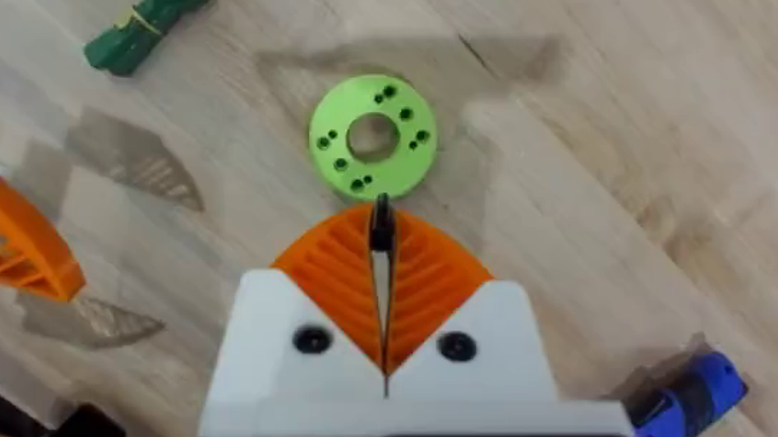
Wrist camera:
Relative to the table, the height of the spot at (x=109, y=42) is 1.0 inches.
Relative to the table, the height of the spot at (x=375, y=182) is 0.8 inches.
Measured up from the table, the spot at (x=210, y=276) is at 0.0 inches.
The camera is 15.0 inches above the table.
